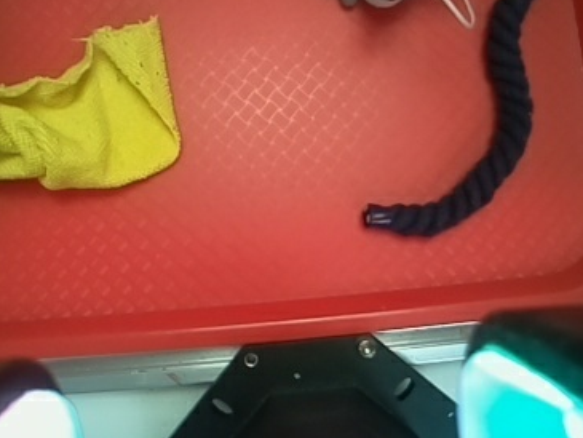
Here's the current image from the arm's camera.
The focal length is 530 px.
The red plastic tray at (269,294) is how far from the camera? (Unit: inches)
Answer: 11.4
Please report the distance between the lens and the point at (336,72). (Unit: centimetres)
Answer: 29.7
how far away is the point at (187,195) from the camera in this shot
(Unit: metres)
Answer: 0.289
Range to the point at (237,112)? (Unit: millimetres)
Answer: 292
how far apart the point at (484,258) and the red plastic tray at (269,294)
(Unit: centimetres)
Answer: 12.3
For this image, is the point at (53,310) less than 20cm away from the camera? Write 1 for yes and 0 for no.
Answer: 0
